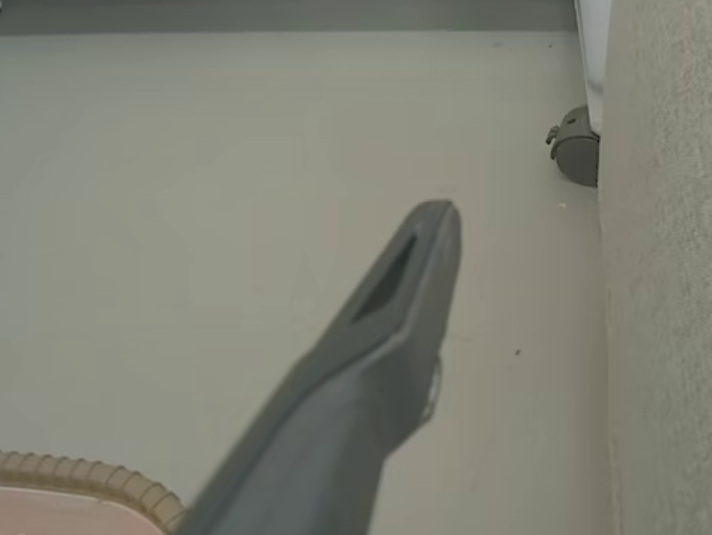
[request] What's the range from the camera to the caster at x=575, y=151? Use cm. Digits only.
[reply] 52.4
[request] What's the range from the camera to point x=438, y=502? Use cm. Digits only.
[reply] 42.7
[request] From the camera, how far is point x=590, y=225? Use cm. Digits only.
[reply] 51.6
